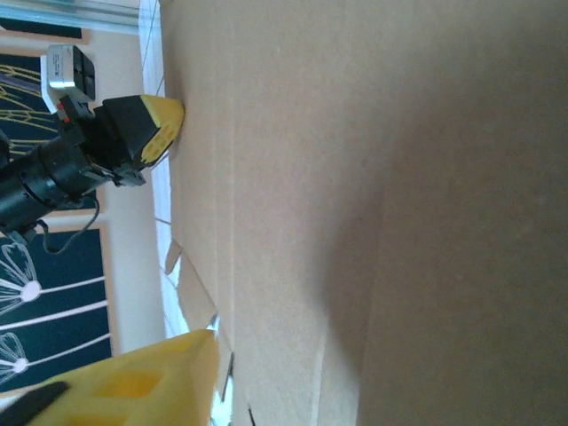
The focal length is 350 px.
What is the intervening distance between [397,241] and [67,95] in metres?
0.348

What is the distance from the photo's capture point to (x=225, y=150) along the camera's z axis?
0.240 meters

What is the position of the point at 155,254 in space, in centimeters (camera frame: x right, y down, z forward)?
(-28.2, 8.3, 77.1)

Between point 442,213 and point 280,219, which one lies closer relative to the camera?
point 442,213

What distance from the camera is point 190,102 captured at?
329 millimetres

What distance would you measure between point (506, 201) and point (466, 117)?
0.020 m

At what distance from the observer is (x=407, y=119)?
9.2 centimetres

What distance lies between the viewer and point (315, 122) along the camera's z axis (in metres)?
0.133

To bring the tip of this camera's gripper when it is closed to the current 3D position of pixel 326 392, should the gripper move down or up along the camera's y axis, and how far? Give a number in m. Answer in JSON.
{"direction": "down", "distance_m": 0.038}

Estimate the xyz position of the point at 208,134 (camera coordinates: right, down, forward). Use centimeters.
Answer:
(-6.0, -6.5, 27.8)

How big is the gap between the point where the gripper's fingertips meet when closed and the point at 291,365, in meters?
0.089

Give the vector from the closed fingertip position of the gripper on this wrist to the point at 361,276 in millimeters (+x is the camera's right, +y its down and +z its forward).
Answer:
(24, -15, 23)

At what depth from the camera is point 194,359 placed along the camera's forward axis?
73mm

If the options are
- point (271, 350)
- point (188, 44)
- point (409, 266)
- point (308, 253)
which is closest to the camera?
point (409, 266)

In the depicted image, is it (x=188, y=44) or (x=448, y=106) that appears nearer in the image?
(x=448, y=106)

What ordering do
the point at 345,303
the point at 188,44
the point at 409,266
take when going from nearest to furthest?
the point at 409,266, the point at 345,303, the point at 188,44

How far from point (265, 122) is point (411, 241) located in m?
0.106

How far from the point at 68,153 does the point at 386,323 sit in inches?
12.25

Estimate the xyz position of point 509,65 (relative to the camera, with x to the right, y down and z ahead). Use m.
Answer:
(0.044, -0.030, 0.068)

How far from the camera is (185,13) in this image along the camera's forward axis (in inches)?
12.34

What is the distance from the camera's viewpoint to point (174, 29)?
1.203ft

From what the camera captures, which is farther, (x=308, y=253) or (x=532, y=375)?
(x=308, y=253)

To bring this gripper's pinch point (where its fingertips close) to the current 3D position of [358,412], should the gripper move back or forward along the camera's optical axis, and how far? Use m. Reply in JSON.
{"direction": "forward", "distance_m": 0.030}

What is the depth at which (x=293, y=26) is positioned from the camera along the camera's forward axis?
14.2 cm

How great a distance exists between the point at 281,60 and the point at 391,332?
0.390ft

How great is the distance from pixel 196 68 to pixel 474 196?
0.901 feet

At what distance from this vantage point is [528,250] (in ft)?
0.220
